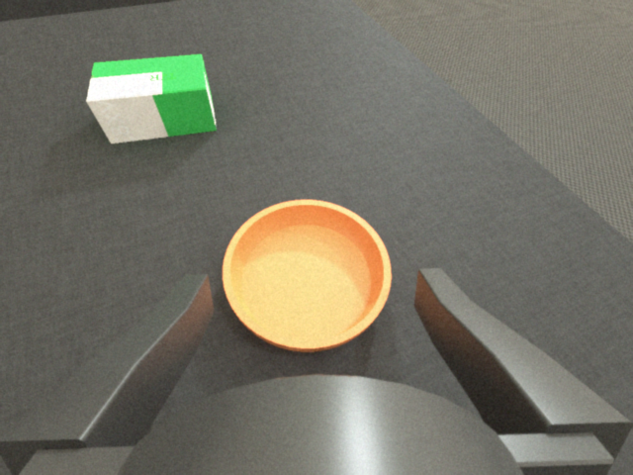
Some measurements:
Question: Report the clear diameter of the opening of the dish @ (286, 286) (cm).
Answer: 7.1 centimetres

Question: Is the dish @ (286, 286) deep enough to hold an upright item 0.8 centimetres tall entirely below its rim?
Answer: Yep

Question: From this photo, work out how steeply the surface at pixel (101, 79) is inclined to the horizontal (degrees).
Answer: 0°

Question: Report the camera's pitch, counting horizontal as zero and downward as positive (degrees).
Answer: 56°

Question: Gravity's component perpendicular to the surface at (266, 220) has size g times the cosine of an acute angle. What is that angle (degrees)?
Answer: 82°

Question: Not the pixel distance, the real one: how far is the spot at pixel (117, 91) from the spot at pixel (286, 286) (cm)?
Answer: 15.6 centimetres

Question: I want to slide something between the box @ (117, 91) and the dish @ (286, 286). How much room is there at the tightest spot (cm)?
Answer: 9.2 centimetres

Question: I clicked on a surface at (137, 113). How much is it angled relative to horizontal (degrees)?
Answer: 90°

